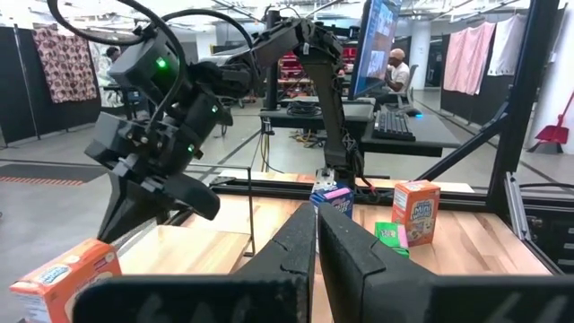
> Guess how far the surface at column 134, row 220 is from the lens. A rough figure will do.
0.32 meters
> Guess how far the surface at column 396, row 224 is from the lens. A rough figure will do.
0.42 meters
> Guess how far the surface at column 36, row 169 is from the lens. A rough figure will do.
3.38 meters
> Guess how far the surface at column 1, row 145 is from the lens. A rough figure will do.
4.08 meters
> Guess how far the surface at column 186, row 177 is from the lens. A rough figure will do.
0.30 meters
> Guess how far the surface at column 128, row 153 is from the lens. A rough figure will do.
0.30 meters
